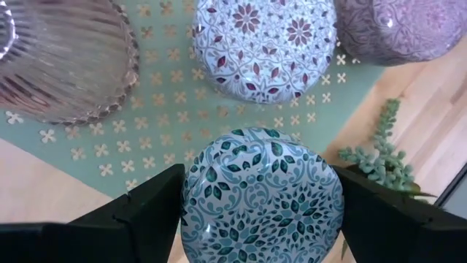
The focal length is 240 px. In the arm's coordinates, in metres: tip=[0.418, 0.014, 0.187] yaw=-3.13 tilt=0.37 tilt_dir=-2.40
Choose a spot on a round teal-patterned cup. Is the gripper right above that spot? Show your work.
Round teal-patterned cup: pixel (263, 197)
Where the gripper would land: (257, 175)
Offset right in the picture ≈ -0.009 m, ignoring height (the point only appears right of the landing spot because of the viewpoint)
Offset up in the picture ≈ 0.001 m
Picture right, in the arm's axes = (cos(yaw), sin(yaw)) = (cos(-3.13), sin(-3.13)) = (-1.000, -0.012)
Picture up, in the arm's axes = (-sin(yaw), cos(yaw)) = (0.012, -1.000)
Move = offset right × picture right + offset up × picture up = -0.009 × (-1.000, -0.012) + 0.001 × (0.012, -1.000) = (0.009, -0.001) m
Target = tip + move = (0.418, 0.014) + (0.009, -0.001) = (0.427, 0.013) m
Length of the move = √(0.009² + (-0.001)²) = 0.009 m
Lined up (within 0.02 m)? 0.009 < 0.02, so yes
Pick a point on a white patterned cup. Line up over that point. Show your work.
White patterned cup: pixel (264, 44)
Where the gripper would land: (257, 175)
Offset right in the picture ≈ -0.001 m
Offset up in the picture ≈ 0.057 m
Picture right, in the arm's axes = (cos(yaw), sin(yaw)) = (cos(-3.13), sin(-3.13)) = (-1.000, -0.012)
Picture up, in the arm's axes = (-sin(yaw), cos(yaw)) = (0.012, -1.000)
Move = offset right × picture right + offset up × picture up = -0.001 × (-1.000, -0.012) + 0.057 × (0.012, -1.000) = (0.002, -0.057) m
Target = tip + move = (0.418, 0.014) + (0.002, -0.057) = (0.420, -0.043) m
Length of the move = √(0.002² + (-0.057)²) = 0.057 m
Already lined up (within 0.02 m)? 0.057 ≥ 0.02, so no
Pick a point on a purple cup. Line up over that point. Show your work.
Purple cup: pixel (398, 29)
Where the gripper would land: (257, 175)
Offset right in the picture ≈ 0.059 m
Offset up in the picture ≈ 0.065 m
Picture right, in the arm's axes = (cos(yaw), sin(yaw)) = (cos(-3.13), sin(-3.13)) = (-1.000, -0.012)
Picture up, in the arm's axes = (-sin(yaw), cos(yaw)) = (0.012, -1.000)
Move = offset right × picture right + offset up × picture up = 0.059 × (-1.000, -0.012) + 0.065 × (0.012, -1.000) = (-0.058, -0.066) m
Target = tip + move = (0.418, 0.014) + (-0.058, -0.066) = (0.360, -0.052) m
Length of the move = √((-0.058)² + (-0.066)²) = 0.088 m
Already lined up (within 0.02 m)? 0.088 ≥ 0.02, so no
